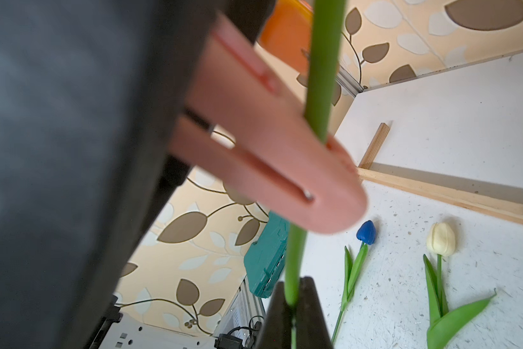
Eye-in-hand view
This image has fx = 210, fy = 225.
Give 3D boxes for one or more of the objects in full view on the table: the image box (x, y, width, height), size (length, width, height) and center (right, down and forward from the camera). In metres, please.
- white tulip: [426, 222, 30, 34], [0.041, 0.022, 0.035], [0.256, 0.088, 0.273] m
- blue tulip: [356, 220, 20, 25], [0.037, 0.019, 0.030], [0.209, 0.107, 0.391] m

